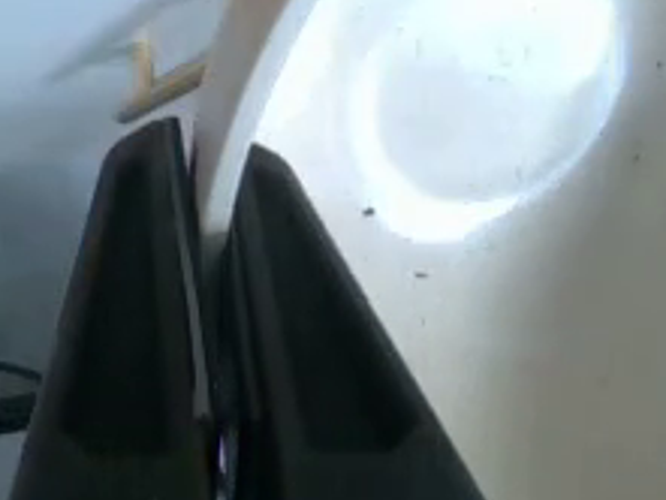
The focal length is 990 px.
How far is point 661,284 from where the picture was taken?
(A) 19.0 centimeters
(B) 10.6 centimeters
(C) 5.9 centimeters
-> (A)
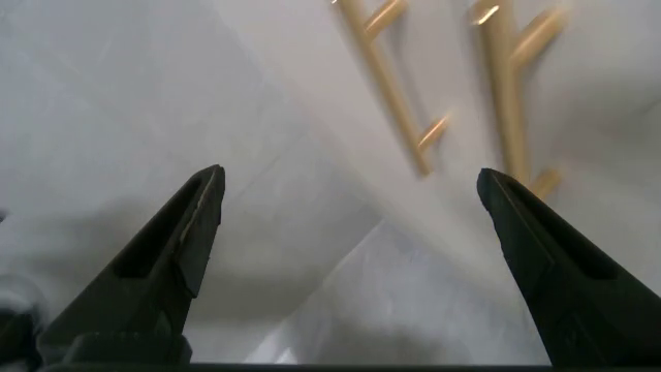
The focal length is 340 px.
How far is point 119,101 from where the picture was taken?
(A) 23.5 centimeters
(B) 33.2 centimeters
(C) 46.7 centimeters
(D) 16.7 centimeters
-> (C)
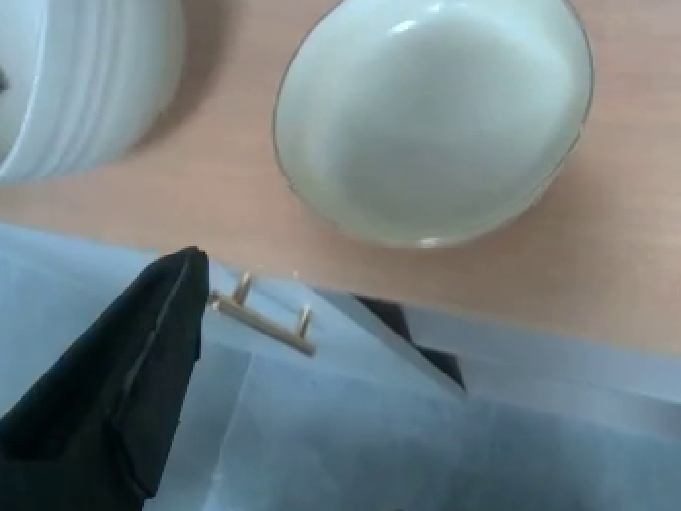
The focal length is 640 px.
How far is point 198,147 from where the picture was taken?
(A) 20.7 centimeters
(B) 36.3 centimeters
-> (B)
